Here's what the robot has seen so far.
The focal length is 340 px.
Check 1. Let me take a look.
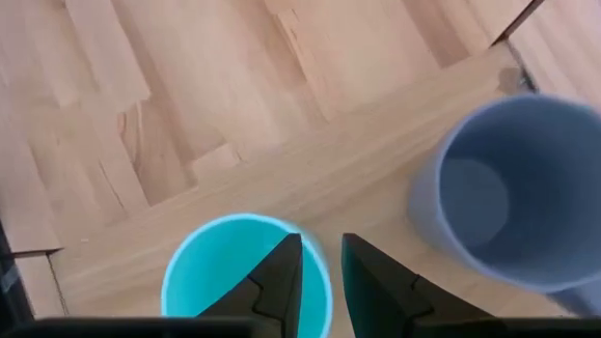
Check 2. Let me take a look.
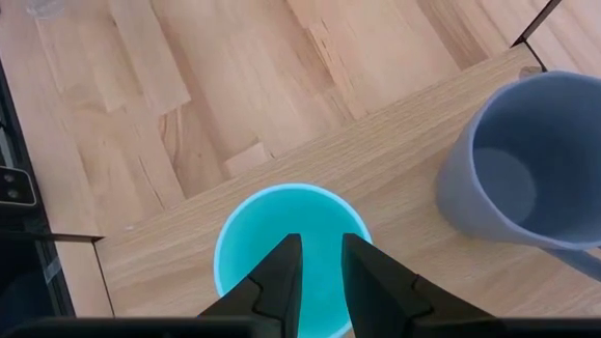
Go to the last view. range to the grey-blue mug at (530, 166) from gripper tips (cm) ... 20.6
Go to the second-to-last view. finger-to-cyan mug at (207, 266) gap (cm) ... 11.2
